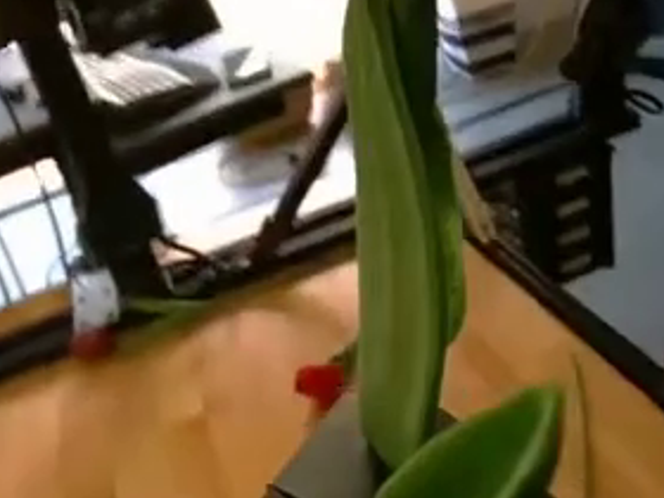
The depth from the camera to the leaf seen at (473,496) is 7.2 cm.
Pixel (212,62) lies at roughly 137.2 cm from the camera.
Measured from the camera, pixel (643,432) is 56.9 cm away.
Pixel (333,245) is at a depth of 88.9 cm.
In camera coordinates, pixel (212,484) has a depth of 62.7 cm.
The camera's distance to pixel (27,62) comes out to 71.3 cm.
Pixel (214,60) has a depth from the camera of 138.3 cm.
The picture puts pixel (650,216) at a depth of 213.6 cm.
